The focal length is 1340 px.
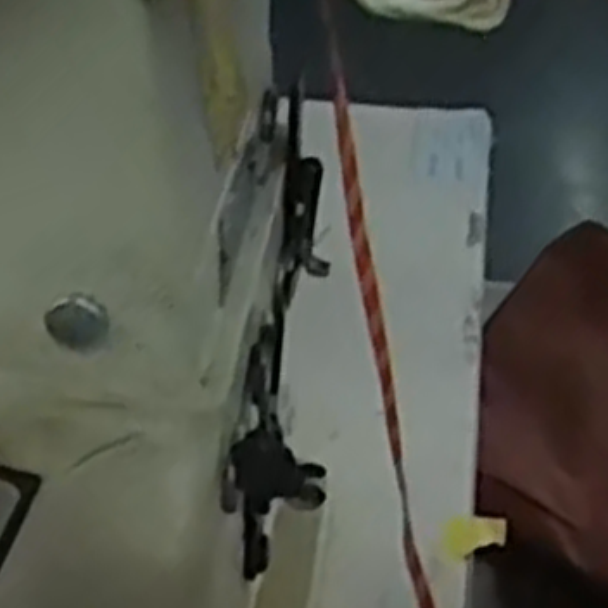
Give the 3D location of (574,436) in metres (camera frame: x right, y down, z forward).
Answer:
(0.150, 0.074, 0.751)

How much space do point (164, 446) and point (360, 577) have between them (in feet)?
0.553

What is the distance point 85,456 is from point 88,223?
0.190ft

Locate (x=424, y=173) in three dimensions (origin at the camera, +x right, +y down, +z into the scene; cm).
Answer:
(6.4, -6.9, 72.0)

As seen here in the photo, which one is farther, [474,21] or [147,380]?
[147,380]

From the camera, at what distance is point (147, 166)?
0.965 ft

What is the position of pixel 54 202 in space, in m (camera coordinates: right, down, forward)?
(-0.057, -0.023, 0.305)

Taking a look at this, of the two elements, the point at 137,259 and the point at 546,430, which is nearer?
the point at 137,259

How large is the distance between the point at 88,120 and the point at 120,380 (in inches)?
2.68

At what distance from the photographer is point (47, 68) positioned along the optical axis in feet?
0.944

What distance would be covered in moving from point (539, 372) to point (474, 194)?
13.8 centimetres

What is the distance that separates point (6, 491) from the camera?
0.988 ft

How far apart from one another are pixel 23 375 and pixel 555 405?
0.494 metres

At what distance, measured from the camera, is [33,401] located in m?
0.324

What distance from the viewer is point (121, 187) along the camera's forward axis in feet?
0.977

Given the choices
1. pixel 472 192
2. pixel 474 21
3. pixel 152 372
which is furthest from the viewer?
pixel 472 192

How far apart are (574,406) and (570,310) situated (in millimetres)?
84

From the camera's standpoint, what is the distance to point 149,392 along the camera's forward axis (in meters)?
0.326

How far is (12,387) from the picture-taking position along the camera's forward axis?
0.324 metres

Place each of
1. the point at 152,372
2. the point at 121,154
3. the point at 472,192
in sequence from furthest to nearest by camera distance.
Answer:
the point at 472,192, the point at 152,372, the point at 121,154

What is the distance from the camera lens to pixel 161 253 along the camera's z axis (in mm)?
304

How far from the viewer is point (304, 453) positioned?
21.57 inches

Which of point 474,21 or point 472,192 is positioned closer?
point 474,21
